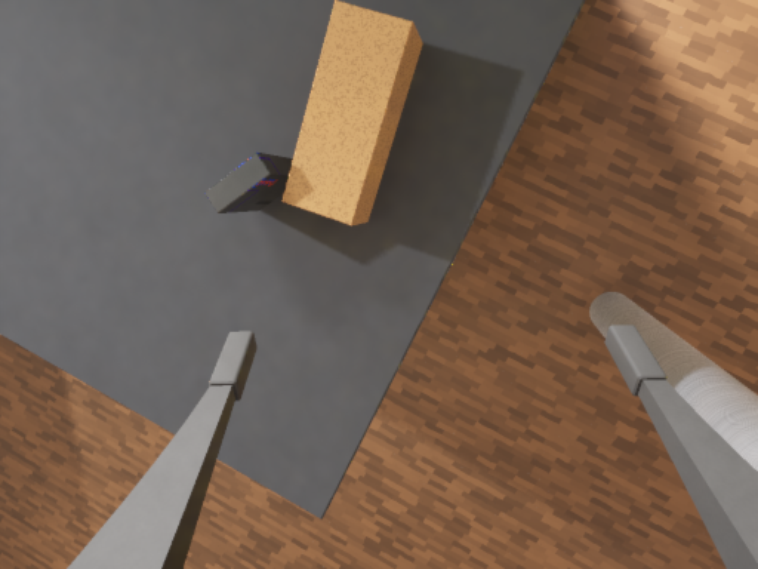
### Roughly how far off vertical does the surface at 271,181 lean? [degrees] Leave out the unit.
1

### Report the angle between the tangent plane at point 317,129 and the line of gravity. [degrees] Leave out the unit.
90

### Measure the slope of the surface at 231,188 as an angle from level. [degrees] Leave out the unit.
1

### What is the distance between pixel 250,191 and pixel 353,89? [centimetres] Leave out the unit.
11.3

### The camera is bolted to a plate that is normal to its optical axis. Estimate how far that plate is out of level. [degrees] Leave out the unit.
16

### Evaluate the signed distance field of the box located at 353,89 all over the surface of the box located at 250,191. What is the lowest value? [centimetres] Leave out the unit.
0.6

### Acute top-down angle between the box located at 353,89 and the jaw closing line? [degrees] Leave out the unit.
71

